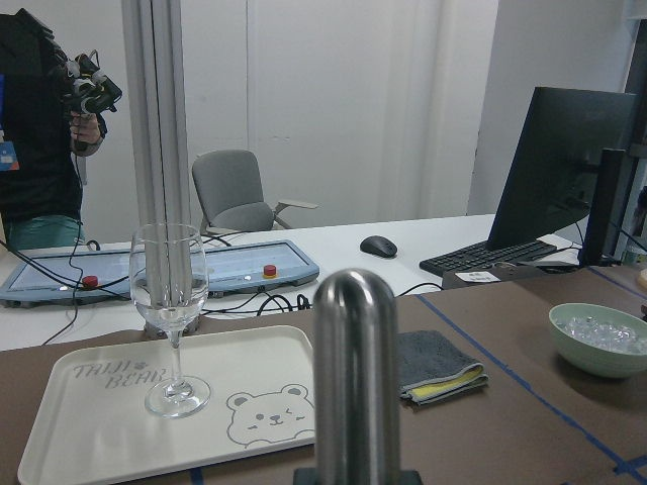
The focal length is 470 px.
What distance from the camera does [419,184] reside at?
8.716 feet

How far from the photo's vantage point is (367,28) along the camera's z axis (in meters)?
2.56

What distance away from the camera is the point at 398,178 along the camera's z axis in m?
2.76

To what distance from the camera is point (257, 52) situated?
242.1 centimetres

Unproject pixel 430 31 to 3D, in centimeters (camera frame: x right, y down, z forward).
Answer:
(54.8, -110.3, 242.6)

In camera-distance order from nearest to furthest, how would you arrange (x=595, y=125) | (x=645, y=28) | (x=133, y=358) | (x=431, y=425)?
(x=431, y=425)
(x=133, y=358)
(x=595, y=125)
(x=645, y=28)

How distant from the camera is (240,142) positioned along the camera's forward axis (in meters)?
2.54

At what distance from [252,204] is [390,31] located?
4.236ft

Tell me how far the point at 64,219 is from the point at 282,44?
1523mm

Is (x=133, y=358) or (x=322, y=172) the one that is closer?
(x=133, y=358)

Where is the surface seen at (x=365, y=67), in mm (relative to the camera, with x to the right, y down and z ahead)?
(231, -994, 2623)

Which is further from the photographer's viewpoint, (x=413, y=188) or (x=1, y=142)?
(x=413, y=188)

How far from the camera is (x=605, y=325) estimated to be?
0.64 meters

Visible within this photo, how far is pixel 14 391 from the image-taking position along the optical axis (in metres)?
0.52

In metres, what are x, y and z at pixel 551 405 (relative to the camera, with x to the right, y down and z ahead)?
(0.264, 0.186, 0.545)

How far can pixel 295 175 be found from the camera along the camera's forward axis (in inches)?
106.26

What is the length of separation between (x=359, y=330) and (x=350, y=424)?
20 mm

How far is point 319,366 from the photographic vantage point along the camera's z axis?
0.11 meters

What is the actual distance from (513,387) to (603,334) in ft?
0.50

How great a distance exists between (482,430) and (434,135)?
7.195ft

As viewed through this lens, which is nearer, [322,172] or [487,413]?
[487,413]

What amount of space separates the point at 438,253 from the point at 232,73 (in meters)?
1.63

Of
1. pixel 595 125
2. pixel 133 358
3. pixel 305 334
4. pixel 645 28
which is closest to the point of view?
pixel 133 358
